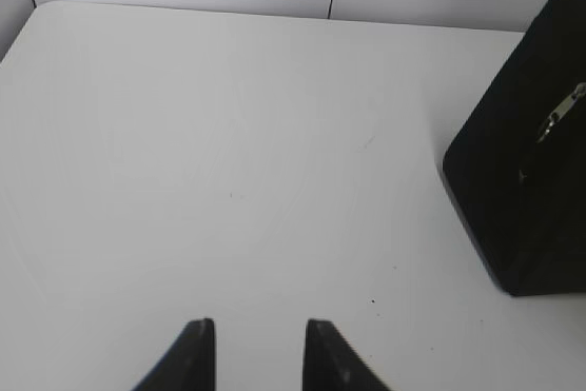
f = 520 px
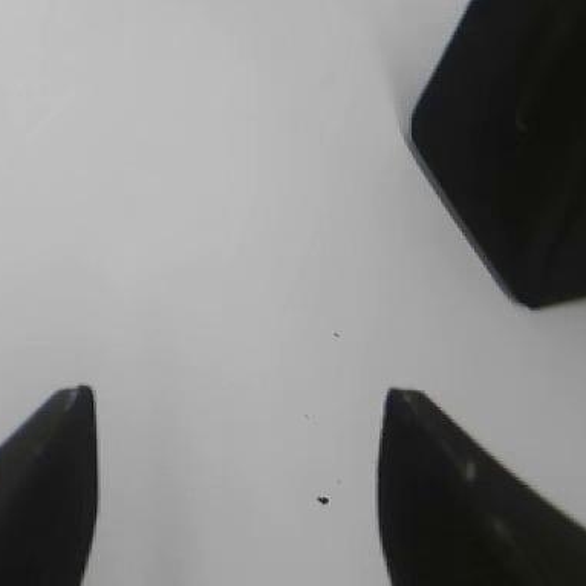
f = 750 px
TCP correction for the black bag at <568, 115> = Right by 16.2cm and up by 0.4cm.
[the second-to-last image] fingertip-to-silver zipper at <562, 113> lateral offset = Right by 20.1cm.
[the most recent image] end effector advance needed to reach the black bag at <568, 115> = 26.6cm.
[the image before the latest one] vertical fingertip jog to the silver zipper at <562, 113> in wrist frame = Up by 2.0cm.
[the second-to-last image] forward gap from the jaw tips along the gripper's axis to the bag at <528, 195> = 26.1cm.
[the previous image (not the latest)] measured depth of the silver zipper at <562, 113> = 34.4cm.
